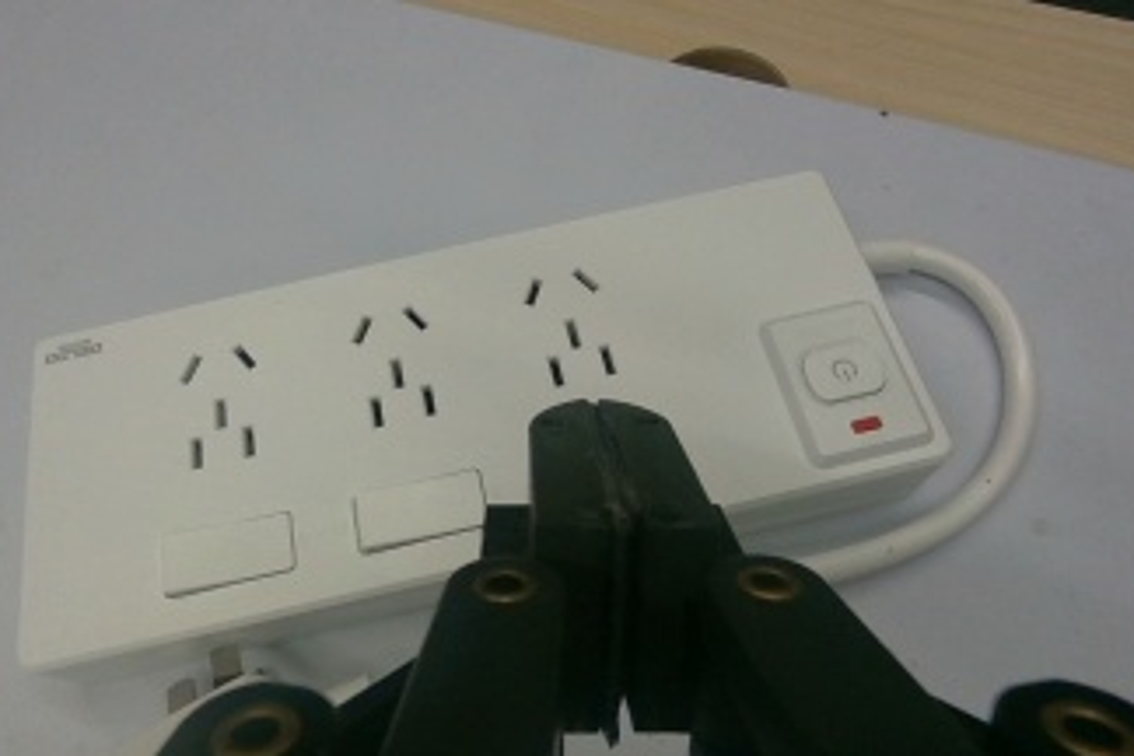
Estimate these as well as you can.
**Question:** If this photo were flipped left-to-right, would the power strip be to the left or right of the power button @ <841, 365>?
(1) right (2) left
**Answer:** (1) right

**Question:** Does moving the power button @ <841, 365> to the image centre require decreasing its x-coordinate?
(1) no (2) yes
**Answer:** (2) yes

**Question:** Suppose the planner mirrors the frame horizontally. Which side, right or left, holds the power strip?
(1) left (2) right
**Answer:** (2) right

